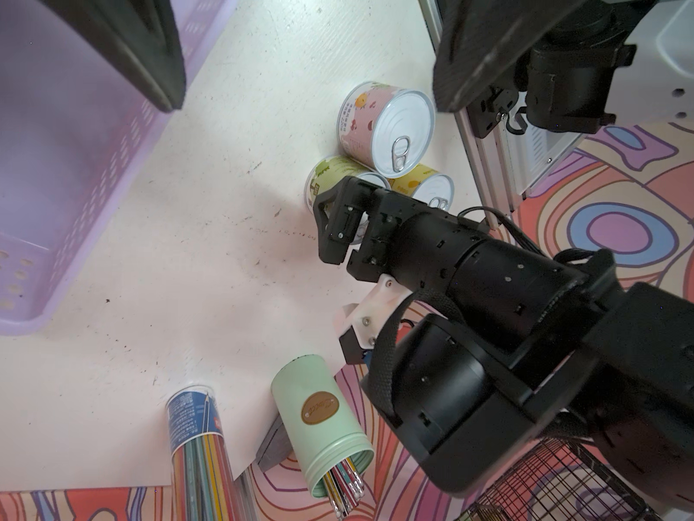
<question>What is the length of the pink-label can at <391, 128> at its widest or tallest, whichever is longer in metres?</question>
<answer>It measures roughly 0.095m.</answer>
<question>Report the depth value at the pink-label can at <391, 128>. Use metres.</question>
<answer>Estimated at 0.268m.</answer>
